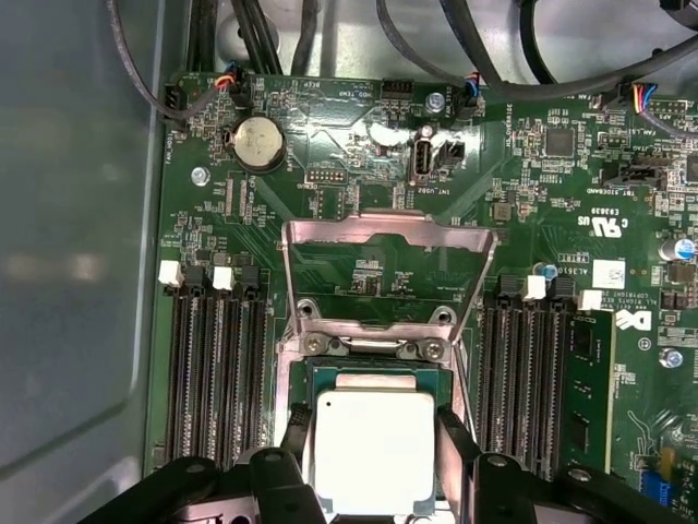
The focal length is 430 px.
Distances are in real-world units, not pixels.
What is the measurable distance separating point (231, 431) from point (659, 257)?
19.0 centimetres

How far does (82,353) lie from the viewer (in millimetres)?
137

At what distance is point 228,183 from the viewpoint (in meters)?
0.179

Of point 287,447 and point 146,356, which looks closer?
point 287,447

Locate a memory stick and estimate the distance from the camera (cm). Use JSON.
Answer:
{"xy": [588, 383], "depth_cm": 15.5}

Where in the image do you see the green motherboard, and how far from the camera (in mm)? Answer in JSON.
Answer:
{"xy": [327, 187], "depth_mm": 179}

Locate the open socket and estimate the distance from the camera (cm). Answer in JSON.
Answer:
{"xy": [372, 366], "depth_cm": 15.6}

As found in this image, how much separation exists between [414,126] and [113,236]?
124mm

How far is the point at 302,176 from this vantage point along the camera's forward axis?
179mm

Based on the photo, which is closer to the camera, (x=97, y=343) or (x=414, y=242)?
(x=97, y=343)

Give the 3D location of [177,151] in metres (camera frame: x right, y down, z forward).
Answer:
(-0.071, -0.050, 0.180)

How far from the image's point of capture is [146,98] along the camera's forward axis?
0.153 metres

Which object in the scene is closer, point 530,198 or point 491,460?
point 491,460

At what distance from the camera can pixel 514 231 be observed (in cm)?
17.8

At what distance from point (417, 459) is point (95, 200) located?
0.453 ft

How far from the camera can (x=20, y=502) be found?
0.371 ft

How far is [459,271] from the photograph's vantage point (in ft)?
0.582

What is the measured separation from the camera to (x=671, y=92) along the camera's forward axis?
0.630 feet

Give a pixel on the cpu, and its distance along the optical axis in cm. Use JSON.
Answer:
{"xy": [372, 450], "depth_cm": 14.8}

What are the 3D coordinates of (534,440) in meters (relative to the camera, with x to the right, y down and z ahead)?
(0.076, 0.069, 0.173)

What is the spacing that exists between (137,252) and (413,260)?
11.0 cm
